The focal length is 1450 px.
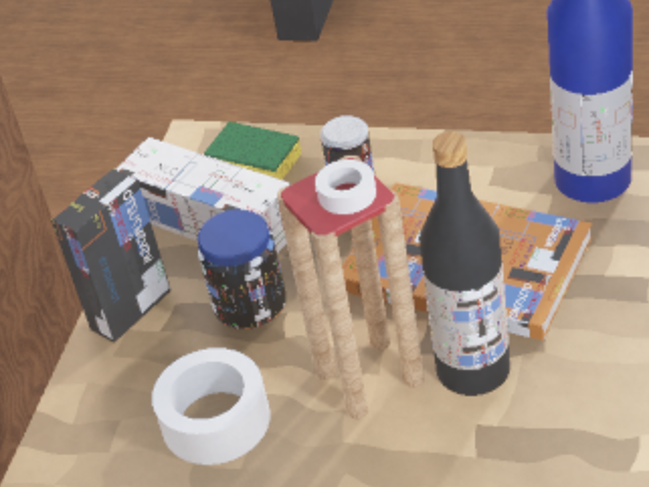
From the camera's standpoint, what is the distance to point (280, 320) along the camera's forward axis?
1.579 meters

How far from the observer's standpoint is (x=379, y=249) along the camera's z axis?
1606 mm

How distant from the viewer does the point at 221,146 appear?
5.800 ft

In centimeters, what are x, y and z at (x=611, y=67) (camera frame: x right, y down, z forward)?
(30.0, -18.4, 151.9)

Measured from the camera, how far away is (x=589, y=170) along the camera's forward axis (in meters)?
1.612

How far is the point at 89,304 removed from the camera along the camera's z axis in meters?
1.564

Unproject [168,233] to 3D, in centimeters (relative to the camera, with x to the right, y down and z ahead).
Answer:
(-18.3, -1.2, 170.8)

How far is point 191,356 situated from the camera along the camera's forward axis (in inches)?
58.70

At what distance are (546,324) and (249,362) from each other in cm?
31.2

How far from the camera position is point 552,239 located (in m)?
1.580

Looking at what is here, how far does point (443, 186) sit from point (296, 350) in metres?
0.319

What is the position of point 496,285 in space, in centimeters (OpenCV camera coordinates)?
(16.3, 4.0, 137.8)

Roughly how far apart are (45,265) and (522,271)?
0.793 m

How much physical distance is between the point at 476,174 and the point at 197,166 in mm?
327

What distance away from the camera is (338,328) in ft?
4.502

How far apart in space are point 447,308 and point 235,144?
0.481m

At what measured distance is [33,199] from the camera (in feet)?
6.596
